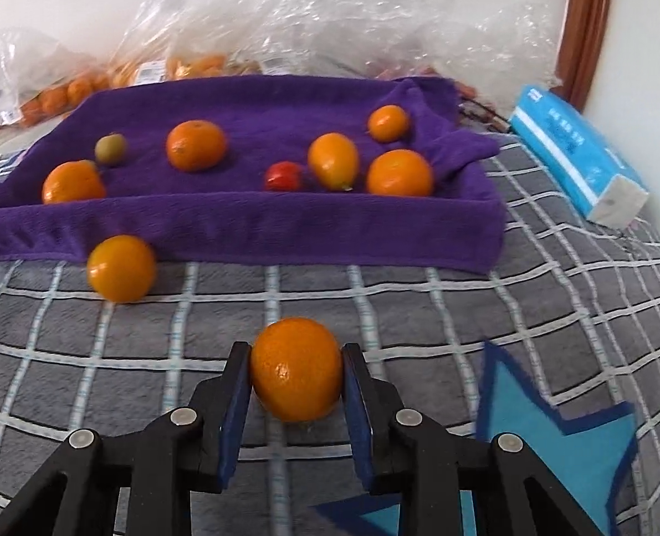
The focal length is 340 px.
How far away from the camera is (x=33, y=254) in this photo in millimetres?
154

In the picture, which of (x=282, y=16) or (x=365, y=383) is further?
(x=282, y=16)

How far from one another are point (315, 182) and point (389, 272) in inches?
3.19

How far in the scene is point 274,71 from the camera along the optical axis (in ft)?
1.057

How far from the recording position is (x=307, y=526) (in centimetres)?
9.0

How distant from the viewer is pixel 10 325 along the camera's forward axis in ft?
0.401

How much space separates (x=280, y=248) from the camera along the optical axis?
169 mm

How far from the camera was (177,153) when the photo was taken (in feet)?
0.665

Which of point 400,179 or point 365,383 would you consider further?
point 400,179

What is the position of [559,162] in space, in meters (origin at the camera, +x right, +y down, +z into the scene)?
(0.219, -0.097, 0.258)

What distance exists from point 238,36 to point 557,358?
1.459ft

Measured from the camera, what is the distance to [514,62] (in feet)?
1.159

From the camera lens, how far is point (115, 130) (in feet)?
0.836

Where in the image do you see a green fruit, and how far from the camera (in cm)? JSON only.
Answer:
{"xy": [108, 148], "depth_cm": 20.6}

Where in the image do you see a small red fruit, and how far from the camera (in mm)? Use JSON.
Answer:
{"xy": [283, 175], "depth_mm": 194}

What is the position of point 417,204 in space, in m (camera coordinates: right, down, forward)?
(0.044, -0.032, 0.165)

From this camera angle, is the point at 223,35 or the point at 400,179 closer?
the point at 400,179

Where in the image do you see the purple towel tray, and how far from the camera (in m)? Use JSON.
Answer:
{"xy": [235, 227], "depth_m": 0.159}

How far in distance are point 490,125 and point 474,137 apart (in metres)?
0.160

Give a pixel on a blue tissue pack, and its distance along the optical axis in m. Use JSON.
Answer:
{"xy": [578, 155], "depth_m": 0.233}

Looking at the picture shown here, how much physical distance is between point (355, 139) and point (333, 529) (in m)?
0.262
